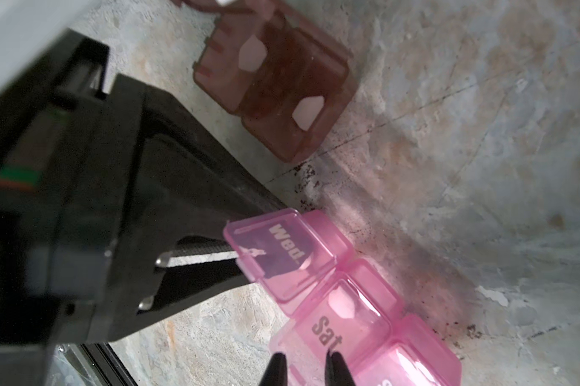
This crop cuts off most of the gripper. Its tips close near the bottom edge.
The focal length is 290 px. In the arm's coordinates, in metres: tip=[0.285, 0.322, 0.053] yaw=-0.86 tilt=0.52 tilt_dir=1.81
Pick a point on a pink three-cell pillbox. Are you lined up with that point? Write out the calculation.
Pink three-cell pillbox: at (296, 265)
Going straight down, the gripper lands at: (346, 296)
Error right in the image: about -0.006 m
Error up in the image: about 0.029 m
Image right, in the arm's axes = (cos(yaw), sin(yaw)) = (cos(-0.86), sin(-0.86)) = (0.652, -0.758)
Image up, in the arm's axes = (-sin(yaw), cos(yaw)) = (0.758, 0.652)
Move = error right * image right + error up * image up = -0.006 * (0.652, -0.758) + 0.029 * (0.758, 0.652) = (0.018, 0.023) m
Target = tip + move = (0.285, 0.322) + (0.018, 0.023) = (0.303, 0.345) m
Distance to move = sqrt(0.018^2 + 0.023^2) = 0.029 m
Lined up (within 0.02 m)? 0.029 >= 0.02, so no
